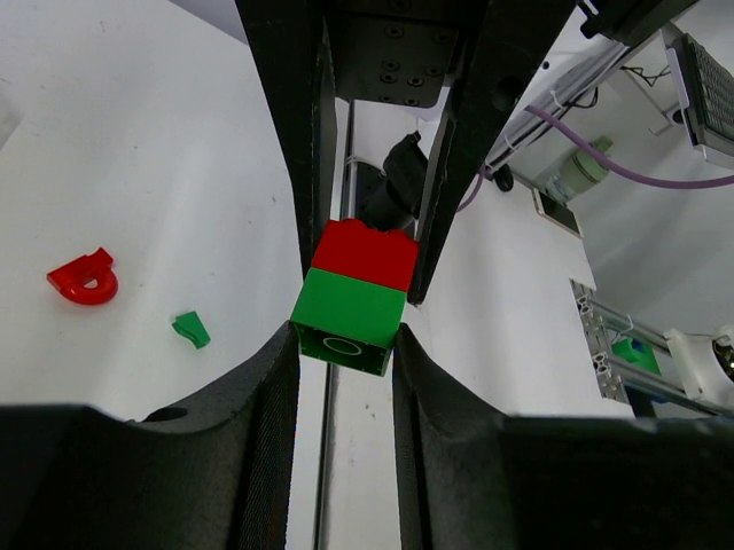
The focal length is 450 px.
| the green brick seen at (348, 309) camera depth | 13.8 cm. |
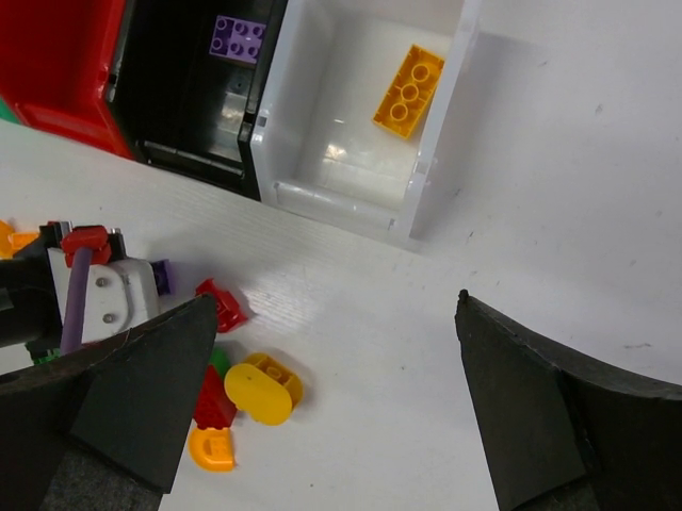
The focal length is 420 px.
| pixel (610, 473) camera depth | 6.3 cm. |
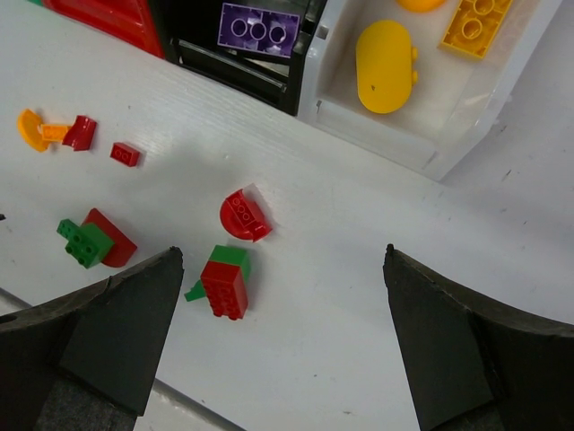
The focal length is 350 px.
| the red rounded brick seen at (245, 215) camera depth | 32.1 cm. |
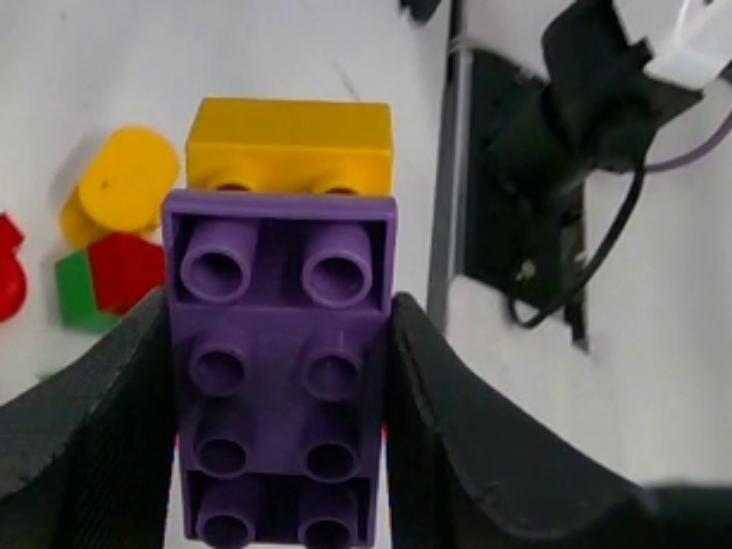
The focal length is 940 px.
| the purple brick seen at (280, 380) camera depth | 13.5 cm. |
